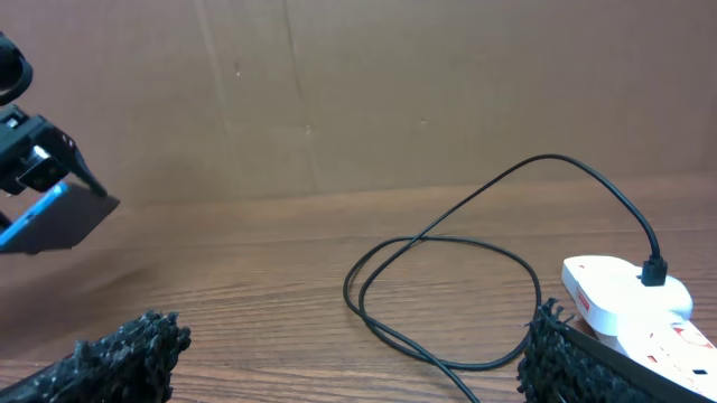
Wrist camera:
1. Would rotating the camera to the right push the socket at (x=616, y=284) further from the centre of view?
no
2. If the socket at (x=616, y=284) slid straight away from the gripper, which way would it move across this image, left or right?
right
